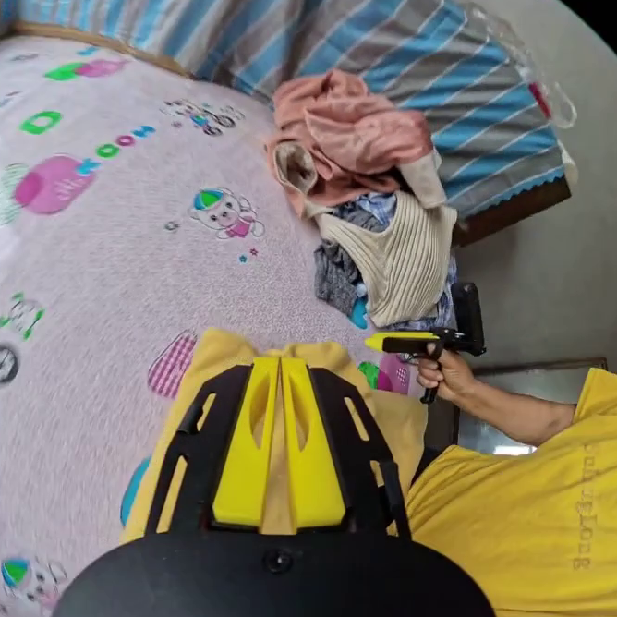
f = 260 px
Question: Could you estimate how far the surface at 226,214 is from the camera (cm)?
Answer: About 52.6 cm.

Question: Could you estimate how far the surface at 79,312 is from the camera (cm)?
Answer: About 28.9 cm.

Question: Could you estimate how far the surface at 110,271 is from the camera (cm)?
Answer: About 33.9 cm.

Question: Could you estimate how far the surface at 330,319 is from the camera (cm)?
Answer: About 59.9 cm.

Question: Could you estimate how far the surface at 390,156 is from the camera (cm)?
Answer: About 56.3 cm.

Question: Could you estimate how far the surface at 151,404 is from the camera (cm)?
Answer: About 30.9 cm.

